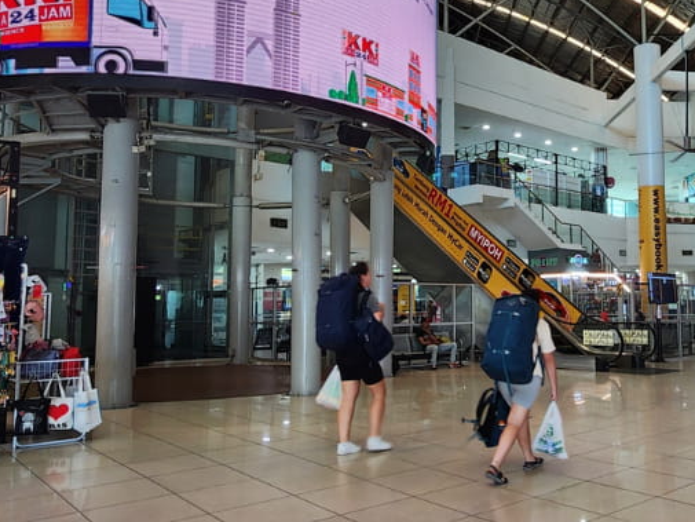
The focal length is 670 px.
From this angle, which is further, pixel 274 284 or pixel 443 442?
pixel 274 284

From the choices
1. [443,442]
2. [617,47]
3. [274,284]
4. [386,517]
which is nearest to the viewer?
[386,517]

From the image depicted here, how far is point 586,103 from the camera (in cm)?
2631

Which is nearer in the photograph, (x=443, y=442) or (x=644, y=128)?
(x=443, y=442)

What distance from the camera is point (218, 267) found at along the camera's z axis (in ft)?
61.3

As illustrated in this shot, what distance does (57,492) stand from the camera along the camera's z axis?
4.97 m

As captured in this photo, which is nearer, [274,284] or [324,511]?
[324,511]

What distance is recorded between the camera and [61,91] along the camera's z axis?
8.53m

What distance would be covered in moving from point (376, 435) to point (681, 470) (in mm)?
2386

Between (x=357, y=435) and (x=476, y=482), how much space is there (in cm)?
204

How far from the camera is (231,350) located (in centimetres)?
1695

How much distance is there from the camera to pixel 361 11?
876cm

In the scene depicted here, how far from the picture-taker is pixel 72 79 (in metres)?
7.95

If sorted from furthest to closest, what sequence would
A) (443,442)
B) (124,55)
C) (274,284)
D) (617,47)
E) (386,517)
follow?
(617,47) > (274,284) > (124,55) > (443,442) > (386,517)

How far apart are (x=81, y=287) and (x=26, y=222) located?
1.85 meters

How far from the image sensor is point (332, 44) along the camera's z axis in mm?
8462

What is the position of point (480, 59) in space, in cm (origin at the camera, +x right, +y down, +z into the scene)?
(480, -701, 2282)

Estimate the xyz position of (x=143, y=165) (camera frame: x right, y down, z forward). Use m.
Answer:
(-3.58, -1.79, 13.40)

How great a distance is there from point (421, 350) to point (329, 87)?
7204 mm

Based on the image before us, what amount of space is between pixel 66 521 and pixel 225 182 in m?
15.0

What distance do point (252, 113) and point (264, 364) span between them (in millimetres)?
7638

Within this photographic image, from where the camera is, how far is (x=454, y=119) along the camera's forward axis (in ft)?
77.7

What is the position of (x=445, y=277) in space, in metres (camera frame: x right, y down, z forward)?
(2.66, 0.40, 17.13)
